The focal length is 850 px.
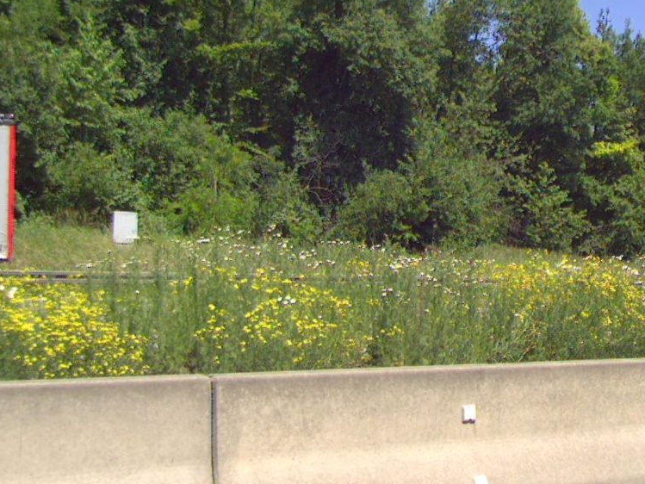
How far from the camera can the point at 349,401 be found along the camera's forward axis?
16.5 feet

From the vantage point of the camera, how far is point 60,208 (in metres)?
18.8

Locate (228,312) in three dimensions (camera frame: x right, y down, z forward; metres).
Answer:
(-0.65, 0.47, 5.88)

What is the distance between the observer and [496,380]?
5.48m

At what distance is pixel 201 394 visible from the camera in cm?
463

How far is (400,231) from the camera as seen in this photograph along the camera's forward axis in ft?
111

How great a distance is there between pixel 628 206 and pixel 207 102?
77.9 feet

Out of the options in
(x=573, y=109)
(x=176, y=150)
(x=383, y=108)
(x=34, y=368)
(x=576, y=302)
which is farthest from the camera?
(x=573, y=109)

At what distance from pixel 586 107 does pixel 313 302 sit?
1725 inches

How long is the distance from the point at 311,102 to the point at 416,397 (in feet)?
128

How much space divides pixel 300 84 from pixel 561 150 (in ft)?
70.0

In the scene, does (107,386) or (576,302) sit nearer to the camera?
(107,386)

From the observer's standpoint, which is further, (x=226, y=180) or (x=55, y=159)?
(x=226, y=180)

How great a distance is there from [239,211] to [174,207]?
96.9 inches

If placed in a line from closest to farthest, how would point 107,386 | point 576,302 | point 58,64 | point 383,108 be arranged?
1. point 107,386
2. point 576,302
3. point 58,64
4. point 383,108

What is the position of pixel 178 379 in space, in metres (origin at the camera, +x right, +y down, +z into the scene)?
(-0.78, 0.72, 4.65)

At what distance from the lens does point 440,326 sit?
5.86m

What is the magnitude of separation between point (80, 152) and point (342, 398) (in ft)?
50.2

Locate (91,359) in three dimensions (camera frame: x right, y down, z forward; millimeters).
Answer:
(-1300, 641, 4848)

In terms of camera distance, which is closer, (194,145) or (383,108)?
(194,145)

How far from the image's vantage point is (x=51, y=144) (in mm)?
18779

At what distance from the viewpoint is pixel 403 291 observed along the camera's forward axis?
6.20m

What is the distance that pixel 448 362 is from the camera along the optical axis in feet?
17.7
